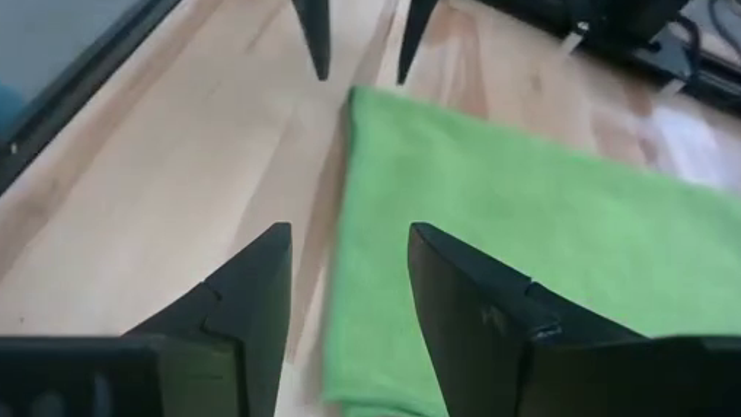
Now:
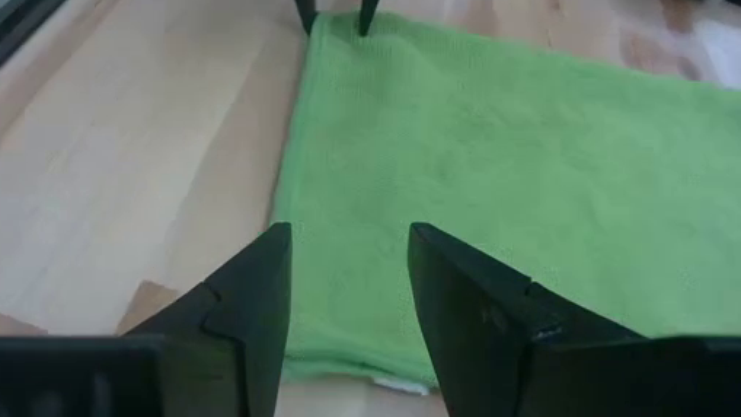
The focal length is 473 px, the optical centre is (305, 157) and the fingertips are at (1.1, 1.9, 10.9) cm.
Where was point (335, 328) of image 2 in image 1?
[386, 377]
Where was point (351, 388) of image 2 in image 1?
out of view
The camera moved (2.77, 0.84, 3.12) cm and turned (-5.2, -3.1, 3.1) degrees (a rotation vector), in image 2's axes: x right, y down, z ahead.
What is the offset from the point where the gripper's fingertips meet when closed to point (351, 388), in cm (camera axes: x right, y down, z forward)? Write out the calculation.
Same point in image 1: out of view, so can't triangulate
Estimated depth: about 17.1 cm
Right of the camera = (x - centre x) * depth / focal length = (351 - 305) * 17.1 / 473 = 1.7 cm
Down from the camera = (y - centre y) * depth / focal length = (388 - 157) * 17.1 / 473 = 8.4 cm
From the fingertips = (right, down, depth) - fingertips = (1.7, 8.4, 17.1) - (1.1, 1.9, 10.9) = (0.6, 6.5, 6.2) cm
If I closed now, would that point be between the fingertips? no
